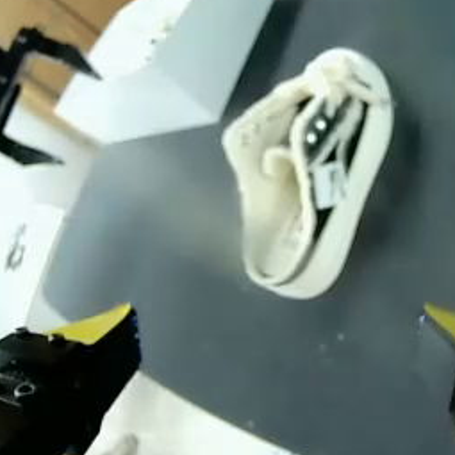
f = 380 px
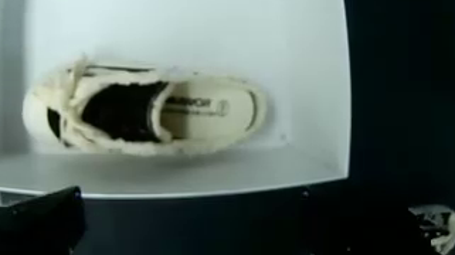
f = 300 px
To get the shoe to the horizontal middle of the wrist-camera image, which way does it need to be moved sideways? right
